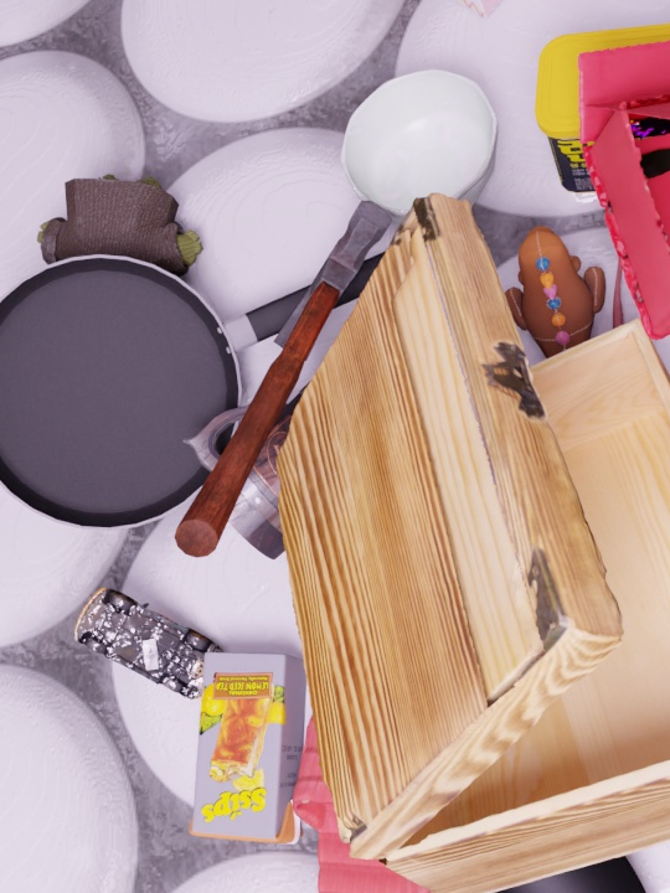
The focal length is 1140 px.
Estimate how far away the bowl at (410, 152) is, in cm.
85.4
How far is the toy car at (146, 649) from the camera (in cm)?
83.7
